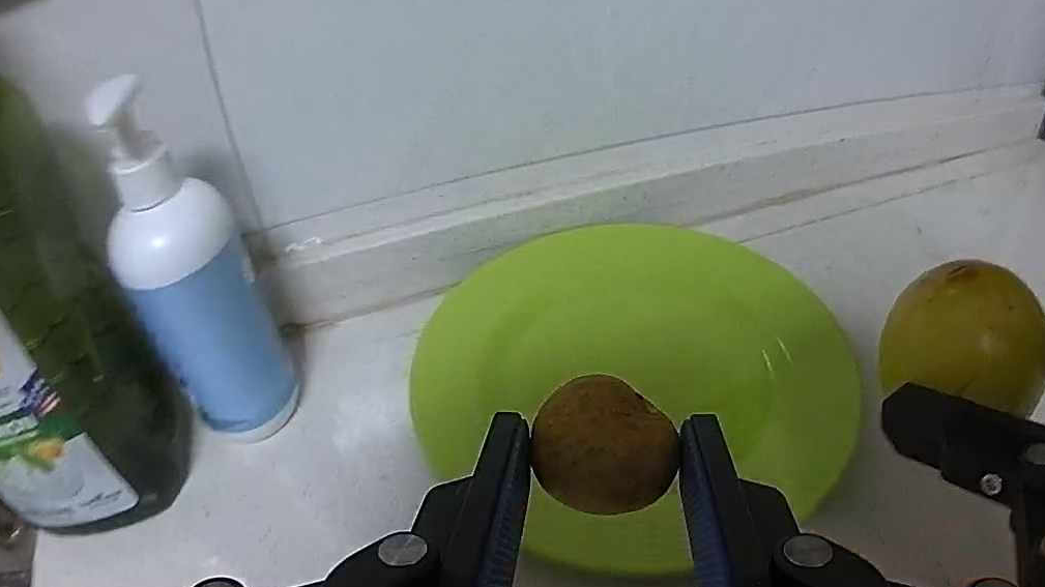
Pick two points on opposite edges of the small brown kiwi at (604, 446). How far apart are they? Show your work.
Actual span ≈ 2.7 cm
Edge pixels: (604, 375), (604, 515)
Span in the image = 515 − 375 = 140 px
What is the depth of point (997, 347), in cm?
12.6
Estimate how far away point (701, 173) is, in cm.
40.8
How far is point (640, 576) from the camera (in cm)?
24.2
